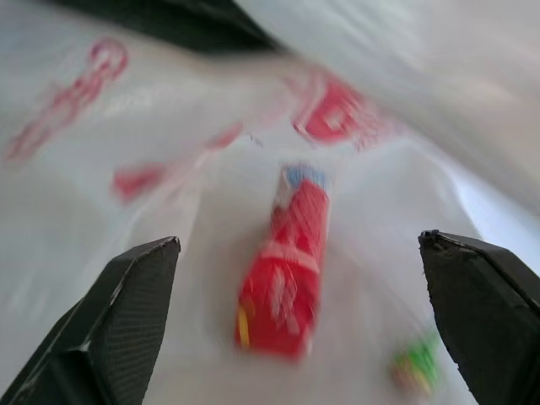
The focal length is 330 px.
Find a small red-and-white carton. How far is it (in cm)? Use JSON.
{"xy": [283, 261], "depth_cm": 18.2}
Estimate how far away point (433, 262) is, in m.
0.09
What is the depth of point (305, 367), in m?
0.18
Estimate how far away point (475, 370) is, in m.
0.07
